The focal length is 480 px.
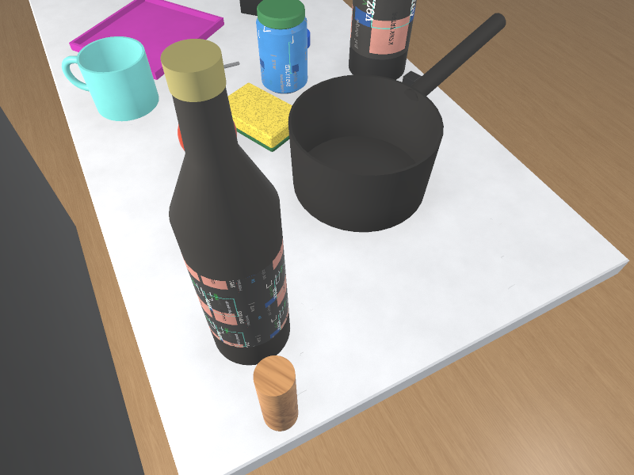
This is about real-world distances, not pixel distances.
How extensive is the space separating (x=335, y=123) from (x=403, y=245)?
192 millimetres

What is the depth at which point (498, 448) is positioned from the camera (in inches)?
48.20

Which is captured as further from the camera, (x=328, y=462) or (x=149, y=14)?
(x=328, y=462)

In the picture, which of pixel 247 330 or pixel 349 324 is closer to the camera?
pixel 247 330

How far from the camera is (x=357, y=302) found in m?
0.498

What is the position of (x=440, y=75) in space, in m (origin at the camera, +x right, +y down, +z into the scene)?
(0.147, -0.193, 0.574)

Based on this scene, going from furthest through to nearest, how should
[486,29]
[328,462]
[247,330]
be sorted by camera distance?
[328,462], [486,29], [247,330]

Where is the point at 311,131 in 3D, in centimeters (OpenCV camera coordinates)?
(-0.7, -13.5, 60.9)

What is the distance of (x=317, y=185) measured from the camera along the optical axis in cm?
51.7

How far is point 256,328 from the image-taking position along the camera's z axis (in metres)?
0.401

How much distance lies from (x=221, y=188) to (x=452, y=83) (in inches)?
82.51

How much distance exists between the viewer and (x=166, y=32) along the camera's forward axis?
31.70 inches

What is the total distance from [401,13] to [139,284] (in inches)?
18.96

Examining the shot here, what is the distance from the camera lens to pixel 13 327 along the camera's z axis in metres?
0.732

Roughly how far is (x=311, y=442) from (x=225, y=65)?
0.937 metres

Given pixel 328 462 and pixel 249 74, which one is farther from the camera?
pixel 328 462

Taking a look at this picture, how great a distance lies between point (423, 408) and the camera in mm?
1283

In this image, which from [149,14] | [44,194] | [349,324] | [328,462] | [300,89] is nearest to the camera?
[349,324]

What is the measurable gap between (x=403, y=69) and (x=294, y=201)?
308mm

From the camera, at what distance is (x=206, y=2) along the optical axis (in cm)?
87.1

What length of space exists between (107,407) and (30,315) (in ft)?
1.185

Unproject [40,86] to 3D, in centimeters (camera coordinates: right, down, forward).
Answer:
(-122.4, -66.7, 212.7)

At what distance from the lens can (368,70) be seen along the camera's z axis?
2.344 feet
